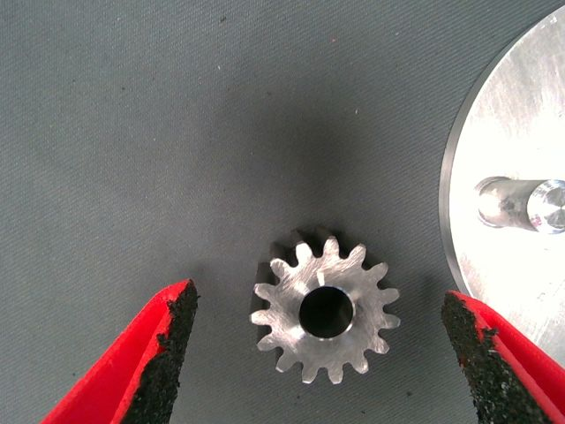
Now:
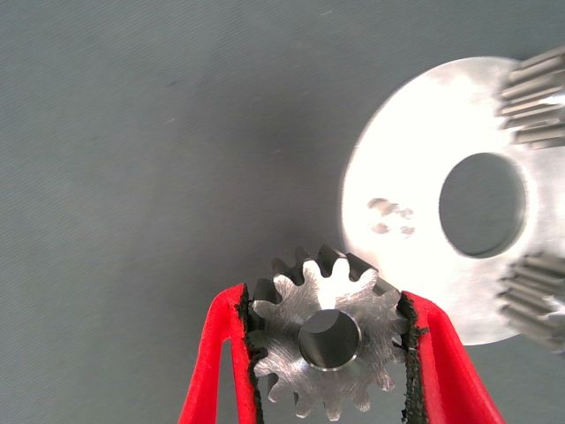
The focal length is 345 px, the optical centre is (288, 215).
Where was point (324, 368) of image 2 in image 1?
moved
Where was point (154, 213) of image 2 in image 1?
[200, 186]
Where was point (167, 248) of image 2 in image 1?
[213, 232]
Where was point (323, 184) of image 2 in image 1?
[417, 156]
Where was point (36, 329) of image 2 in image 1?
[54, 325]
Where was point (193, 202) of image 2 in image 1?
[249, 174]
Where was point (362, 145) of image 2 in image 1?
[475, 103]
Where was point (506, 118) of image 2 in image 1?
out of view
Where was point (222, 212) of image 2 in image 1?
[284, 188]
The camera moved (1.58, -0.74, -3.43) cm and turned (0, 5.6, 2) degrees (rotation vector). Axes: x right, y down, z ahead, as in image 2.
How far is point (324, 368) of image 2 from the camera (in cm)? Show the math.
In image 1: it moved, so can't triangulate
Depth ≈ 8.6 cm
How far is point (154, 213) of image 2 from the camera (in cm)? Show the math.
In image 1: (200, 186)
Lens distortion: small
Corrected for the turn = (200, 186) rotated by (0, -5.6, -2) degrees = (162, 189)
Disparity in y = 189 - 213 = -24 px
Pixels from centre = 189 - 215 = -26 px
Depth = (focal length · move down - pixels from centre · move ahead) / disparity = (345 · (-0.74) - (-26) · (-3.43)) / (-24) = (-255.3 - 89.18) / (-24) = -344.48 / (-24) = 14.4 cm
